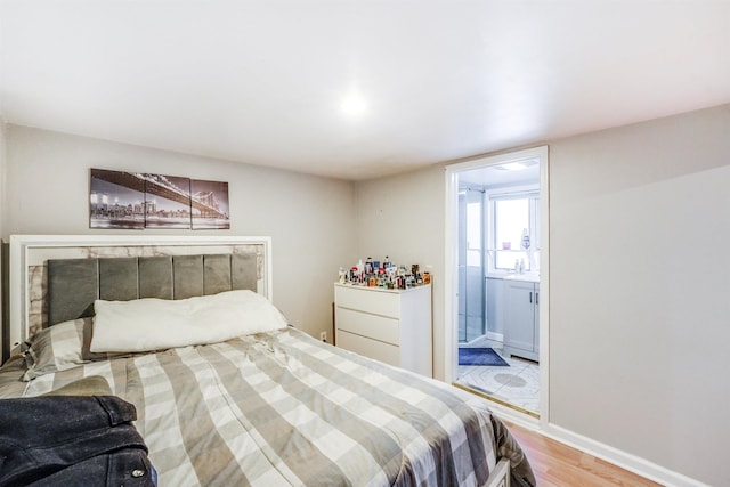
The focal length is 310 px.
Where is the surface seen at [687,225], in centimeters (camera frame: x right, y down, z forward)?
(188, -11, 178)

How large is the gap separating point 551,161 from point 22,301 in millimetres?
3650

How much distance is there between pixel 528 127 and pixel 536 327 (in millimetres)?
2432

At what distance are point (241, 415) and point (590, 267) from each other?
231 cm

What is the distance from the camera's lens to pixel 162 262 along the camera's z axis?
2.36 m

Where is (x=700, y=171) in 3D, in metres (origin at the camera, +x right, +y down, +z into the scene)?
(1.92, -0.41, 1.75)

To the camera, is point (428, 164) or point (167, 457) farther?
point (428, 164)

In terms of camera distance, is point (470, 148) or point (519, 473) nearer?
point (519, 473)

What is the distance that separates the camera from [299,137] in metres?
2.22

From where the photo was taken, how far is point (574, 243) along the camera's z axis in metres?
2.19

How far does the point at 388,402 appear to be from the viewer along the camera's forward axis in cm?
134

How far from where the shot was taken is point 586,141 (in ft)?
7.02

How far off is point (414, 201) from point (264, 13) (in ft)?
7.86

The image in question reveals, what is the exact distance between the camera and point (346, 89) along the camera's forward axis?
59.8 inches

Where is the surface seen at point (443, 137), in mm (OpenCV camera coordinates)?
(568, -772, 2227)

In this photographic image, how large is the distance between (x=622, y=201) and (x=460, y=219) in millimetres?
1883

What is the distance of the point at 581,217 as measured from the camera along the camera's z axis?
216 cm

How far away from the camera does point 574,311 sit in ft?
7.20

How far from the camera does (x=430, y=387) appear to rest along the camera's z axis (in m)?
1.50

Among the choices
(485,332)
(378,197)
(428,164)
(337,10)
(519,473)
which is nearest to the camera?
(337,10)

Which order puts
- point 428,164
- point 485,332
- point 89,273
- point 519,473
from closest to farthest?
1. point 519,473
2. point 89,273
3. point 428,164
4. point 485,332

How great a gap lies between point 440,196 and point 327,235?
1.38 m
